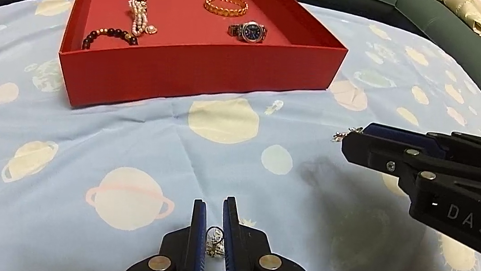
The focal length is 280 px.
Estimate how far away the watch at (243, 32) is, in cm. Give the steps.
Physical size ≈ 4.4 cm
Edges: (227, 32), (267, 32)
Size in the image = 267 - 227 = 40 px
Distance = focal length * physical size / size in the image = 280 * 4.4 / 40 = 30.8 cm
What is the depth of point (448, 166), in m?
0.090
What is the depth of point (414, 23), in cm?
91.3
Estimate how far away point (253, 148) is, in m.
0.199
